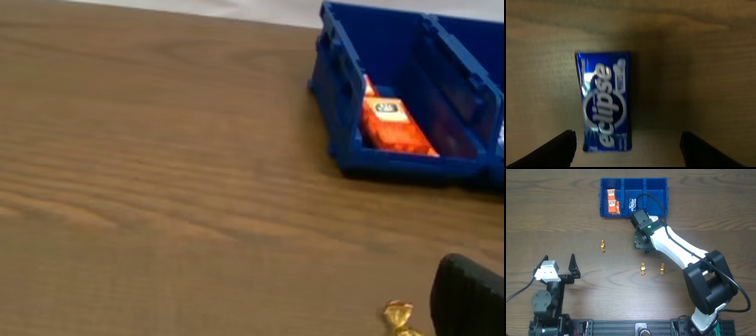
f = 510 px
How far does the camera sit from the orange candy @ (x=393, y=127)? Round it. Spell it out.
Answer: thirty-nine centimetres
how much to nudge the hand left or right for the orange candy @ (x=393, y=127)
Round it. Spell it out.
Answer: right by fifteen centimetres
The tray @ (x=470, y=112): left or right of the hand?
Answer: right
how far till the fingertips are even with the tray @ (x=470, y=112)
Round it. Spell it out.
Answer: twenty-seven centimetres
